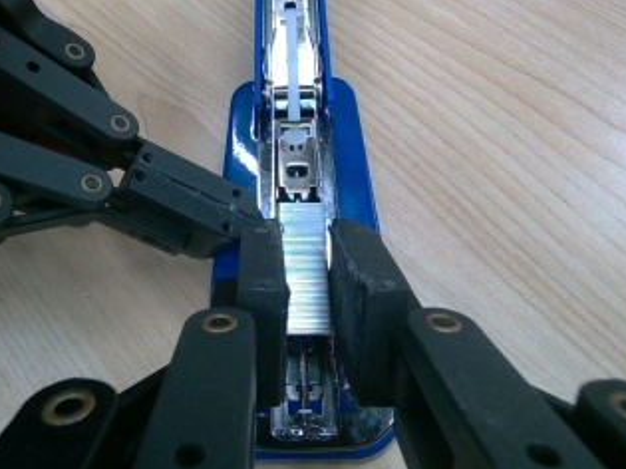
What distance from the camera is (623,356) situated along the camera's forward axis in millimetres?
144

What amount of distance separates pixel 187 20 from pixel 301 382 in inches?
6.80

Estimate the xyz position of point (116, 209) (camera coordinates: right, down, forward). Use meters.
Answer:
(-0.052, -0.007, 0.110)

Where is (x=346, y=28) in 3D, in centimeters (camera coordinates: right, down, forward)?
(1.5, -9.2, 19.5)

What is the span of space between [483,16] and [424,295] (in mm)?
135

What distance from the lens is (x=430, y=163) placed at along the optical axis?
16.9cm

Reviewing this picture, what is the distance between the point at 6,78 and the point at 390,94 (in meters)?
0.137

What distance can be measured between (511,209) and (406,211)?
3.8 cm

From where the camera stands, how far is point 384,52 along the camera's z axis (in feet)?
0.625

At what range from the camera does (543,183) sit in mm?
168

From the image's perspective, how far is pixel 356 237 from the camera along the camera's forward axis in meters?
0.088

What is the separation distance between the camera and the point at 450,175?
0.550 feet

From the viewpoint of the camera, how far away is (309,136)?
0.119 m

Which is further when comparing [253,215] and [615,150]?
[615,150]

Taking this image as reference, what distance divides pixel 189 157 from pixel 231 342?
0.117m

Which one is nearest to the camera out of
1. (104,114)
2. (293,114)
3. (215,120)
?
(104,114)

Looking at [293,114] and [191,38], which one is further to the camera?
[191,38]

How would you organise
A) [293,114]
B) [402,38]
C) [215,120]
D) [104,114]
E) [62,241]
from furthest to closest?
1. [402,38]
2. [215,120]
3. [62,241]
4. [293,114]
5. [104,114]

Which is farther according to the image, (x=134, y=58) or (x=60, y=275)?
(x=134, y=58)

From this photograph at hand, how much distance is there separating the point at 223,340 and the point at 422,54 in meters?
0.168

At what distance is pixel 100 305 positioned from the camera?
142 mm

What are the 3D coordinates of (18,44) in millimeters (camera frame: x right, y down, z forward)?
(-70, -46, 96)

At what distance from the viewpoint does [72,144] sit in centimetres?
11.0
